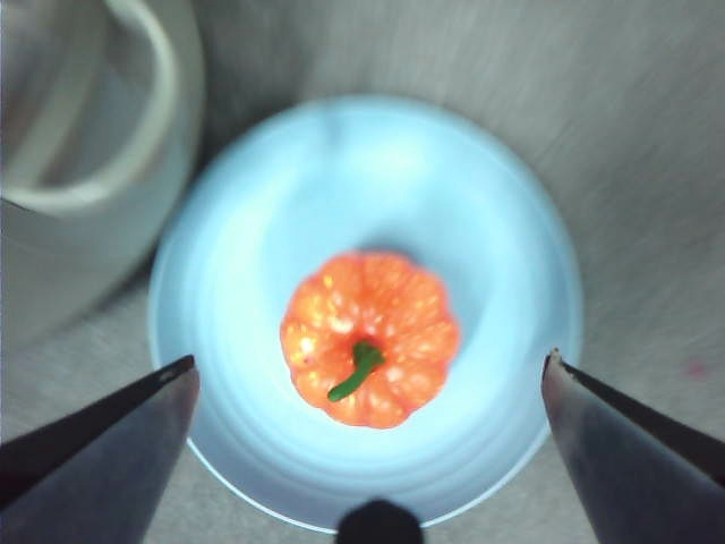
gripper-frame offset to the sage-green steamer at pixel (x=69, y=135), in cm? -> left 9.3; up 5.4; forward 4.7
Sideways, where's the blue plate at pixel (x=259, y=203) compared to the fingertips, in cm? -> left 5.7
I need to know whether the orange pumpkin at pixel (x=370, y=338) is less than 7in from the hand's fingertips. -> yep
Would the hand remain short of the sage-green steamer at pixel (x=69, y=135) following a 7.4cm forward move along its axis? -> nope
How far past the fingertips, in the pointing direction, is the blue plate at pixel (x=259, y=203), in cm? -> 14.4
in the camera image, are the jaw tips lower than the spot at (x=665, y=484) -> nope
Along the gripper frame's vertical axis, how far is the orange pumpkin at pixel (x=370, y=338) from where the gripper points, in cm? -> down 2.8
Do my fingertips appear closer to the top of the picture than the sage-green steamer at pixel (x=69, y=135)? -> nope
